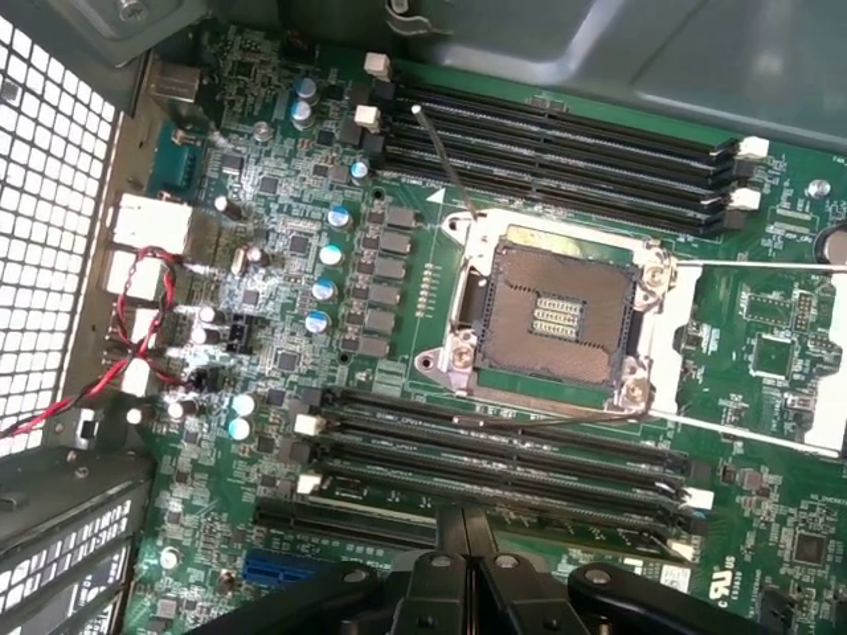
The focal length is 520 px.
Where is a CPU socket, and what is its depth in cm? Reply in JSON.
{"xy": [569, 311], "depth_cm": 21.1}
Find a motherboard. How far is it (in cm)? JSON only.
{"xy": [584, 344], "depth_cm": 21.0}
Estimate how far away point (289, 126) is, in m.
0.211
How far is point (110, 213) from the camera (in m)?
0.175
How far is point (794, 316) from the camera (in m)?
0.216
